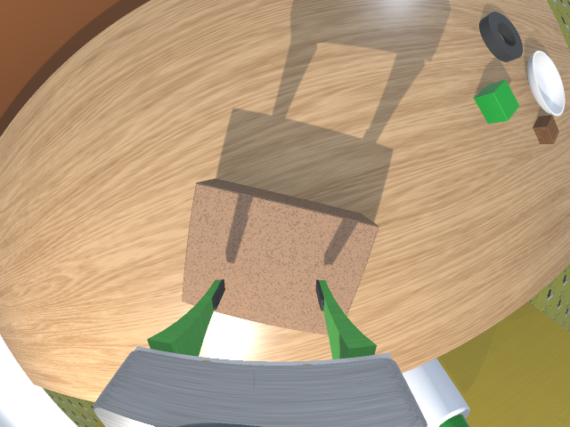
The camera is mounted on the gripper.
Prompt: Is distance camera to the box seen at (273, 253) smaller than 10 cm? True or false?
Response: false

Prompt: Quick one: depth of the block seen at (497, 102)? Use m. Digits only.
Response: 0.156

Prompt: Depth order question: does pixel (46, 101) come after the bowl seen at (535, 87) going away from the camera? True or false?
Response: true

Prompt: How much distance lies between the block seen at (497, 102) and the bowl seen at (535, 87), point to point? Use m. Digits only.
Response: 0.101

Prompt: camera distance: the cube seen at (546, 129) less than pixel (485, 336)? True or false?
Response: true

